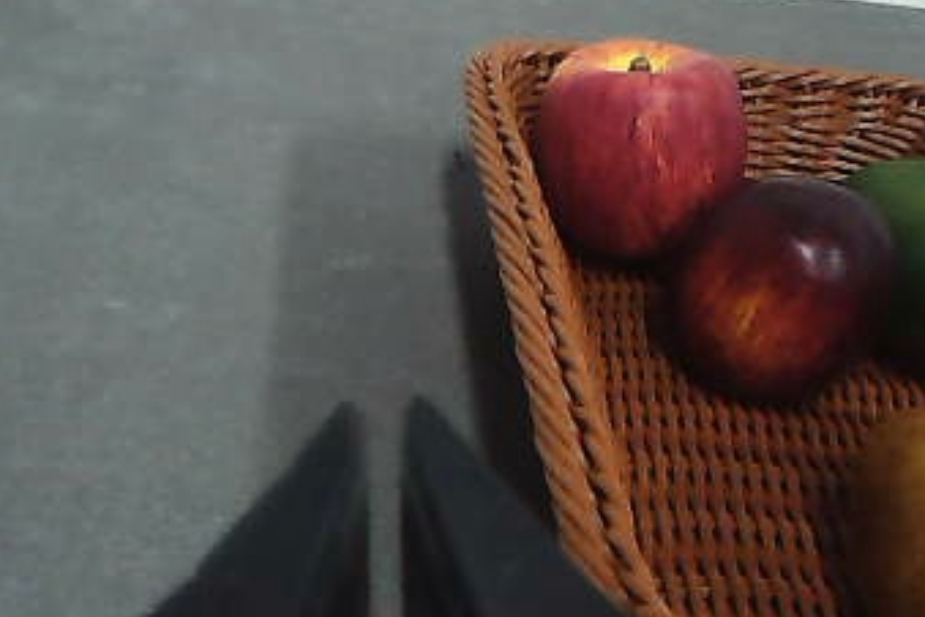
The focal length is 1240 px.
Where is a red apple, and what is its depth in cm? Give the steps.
Position in the image: (642, 126)
Edge pixels: (641, 42), (641, 257)
Size in pixels = 257 - 42 = 215 px
True size ≈ 7.1 cm
Distance from the camera = focal length · true size / size in pixels = 1240 · 7.1 / 215 = 40.9 cm
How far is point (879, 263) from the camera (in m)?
0.343
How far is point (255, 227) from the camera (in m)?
0.425
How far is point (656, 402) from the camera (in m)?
0.353
